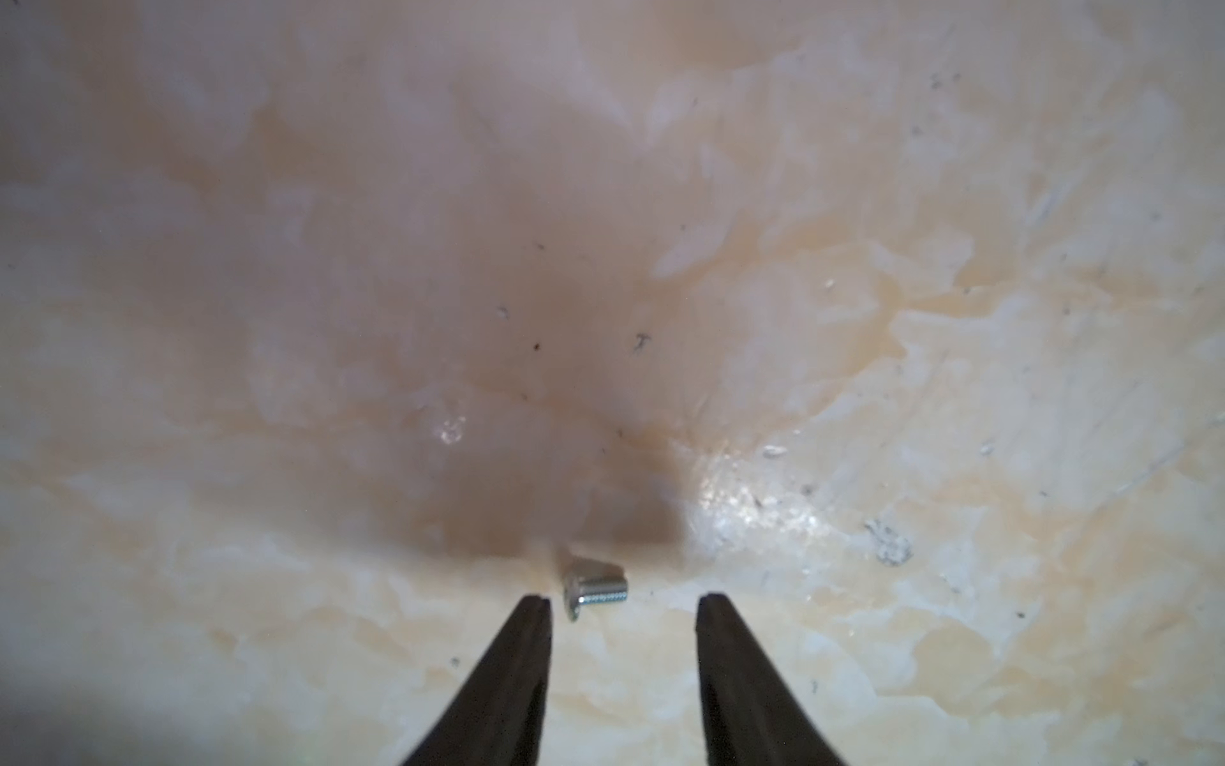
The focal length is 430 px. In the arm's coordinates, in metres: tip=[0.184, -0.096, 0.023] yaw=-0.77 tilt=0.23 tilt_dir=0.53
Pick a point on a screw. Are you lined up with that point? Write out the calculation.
Screw: at (606, 588)
Going straight down, the gripper lands at: (614, 566)
Offset right in the picture ≈ -0.003 m
Offset up in the picture ≈ -0.004 m
Picture right, in the arm's axes = (cos(yaw), sin(yaw)) = (cos(-0.77), sin(-0.77)) = (0.718, -0.696)
Picture up, in the arm's axes = (-sin(yaw), cos(yaw)) = (0.696, 0.718)
Move = offset right × picture right + offset up × picture up = -0.003 × (0.718, -0.696) + (-0.004) × (0.696, 0.718) = (-0.005, -0.001) m
New position = tip + move = (0.184, -0.096) + (-0.005, -0.001) = (0.179, -0.097) m
Distance to move = √((-0.005)² + (-0.001)²) = 0.005 m
Lined up (within 0.02 m)? 0.005 < 0.02, so yes
